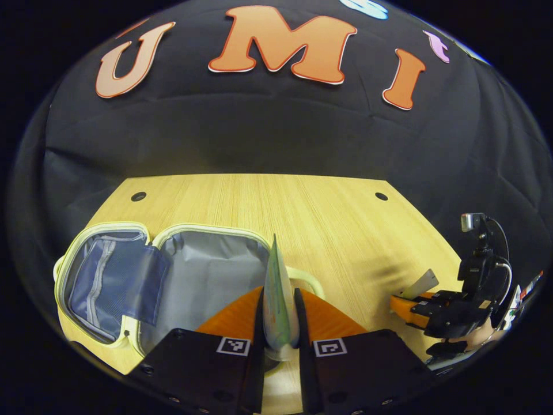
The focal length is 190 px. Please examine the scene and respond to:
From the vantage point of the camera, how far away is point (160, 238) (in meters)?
0.286

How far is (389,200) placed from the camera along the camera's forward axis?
59.9 cm

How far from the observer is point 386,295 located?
0.293 metres

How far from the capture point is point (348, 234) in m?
0.441

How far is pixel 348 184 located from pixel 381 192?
142 mm

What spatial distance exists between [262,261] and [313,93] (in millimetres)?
509

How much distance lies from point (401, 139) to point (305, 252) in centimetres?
62.4

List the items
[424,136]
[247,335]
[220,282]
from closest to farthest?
[247,335]
[220,282]
[424,136]

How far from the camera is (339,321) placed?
8.0cm

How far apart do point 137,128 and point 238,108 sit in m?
0.330

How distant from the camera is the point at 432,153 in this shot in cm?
61.1

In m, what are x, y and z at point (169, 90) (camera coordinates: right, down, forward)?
(-0.296, -0.365, 0.340)

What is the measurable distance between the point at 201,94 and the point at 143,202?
388mm

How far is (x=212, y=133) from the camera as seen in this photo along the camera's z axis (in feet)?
1.582

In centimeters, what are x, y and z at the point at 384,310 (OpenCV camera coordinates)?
(21.1, 22.9, 26.3)

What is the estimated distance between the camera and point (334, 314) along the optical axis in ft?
0.290

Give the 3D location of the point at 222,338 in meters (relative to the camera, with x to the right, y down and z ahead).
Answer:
(-0.025, 0.066, 0.060)

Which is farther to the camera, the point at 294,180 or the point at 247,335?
the point at 294,180

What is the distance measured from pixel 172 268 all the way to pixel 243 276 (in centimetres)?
14.0

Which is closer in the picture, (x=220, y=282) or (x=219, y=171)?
(x=220, y=282)

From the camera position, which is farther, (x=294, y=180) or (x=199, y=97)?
(x=294, y=180)

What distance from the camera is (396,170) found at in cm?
66.4

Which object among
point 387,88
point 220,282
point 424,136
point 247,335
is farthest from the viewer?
point 424,136
